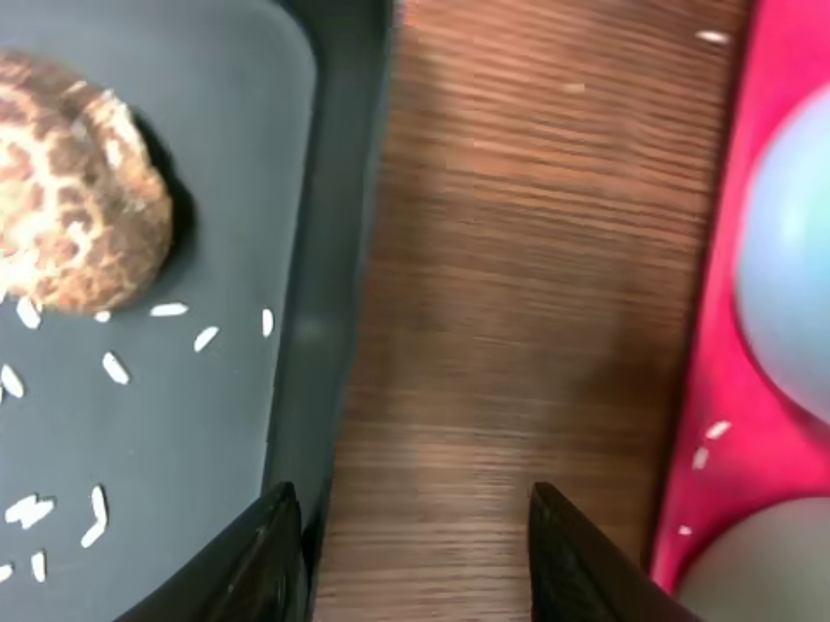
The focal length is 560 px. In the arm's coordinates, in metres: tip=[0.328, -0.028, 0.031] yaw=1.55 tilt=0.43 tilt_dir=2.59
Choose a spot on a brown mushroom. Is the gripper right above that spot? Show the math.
Brown mushroom: at (23, 180)
Going straight down, the gripper lands at: (374, 431)
Error right in the image ≈ -0.065 m
Error up in the image ≈ 0.056 m
Image right, in the arm's axes = (cos(yaw), sin(yaw)) = (cos(1.55), sin(1.55)) = (0.021, 1.000)
Image up, in the arm's axes = (-sin(yaw), cos(yaw)) = (-1.000, 0.021)
Move = error right × image right + error up × image up = -0.065 × (0.021, 1.000) + 0.056 × (-1.000, 0.021) = (-0.057, -0.064) m
Target = tip + move = (0.328, -0.028) + (-0.057, -0.064) = (0.271, -0.092) m
Distance to move = √((-0.057)² + (-0.064)²) = 0.086 m
Lined up (within 0.02 m)? 0.086 ≥ 0.02, so no
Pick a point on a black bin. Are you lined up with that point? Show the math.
Black bin: at (213, 260)
Going straight down, the gripper lands at: (374, 431)
Error right in the image ≈ -0.037 m
Error up in the image ≈ 0.042 m
Image right, in the arm's axes = (cos(yaw), sin(yaw)) = (cos(1.55), sin(1.55)) = (0.021, 1.000)
Image up, in the arm's axes = (-sin(yaw), cos(yaw)) = (-1.000, 0.021)
Move = error right × image right + error up × image up = -0.037 × (0.021, 1.000) + 0.042 × (-1.000, 0.021) = (-0.043, -0.036) m
Target = tip + move = (0.328, -0.028) + (-0.043, -0.036) = (0.285, -0.064) m
Distance to move = √((-0.043)² + (-0.036)²) = 0.056 m
Lined up (within 0.02 m)? 0.056 ≥ 0.02, so no
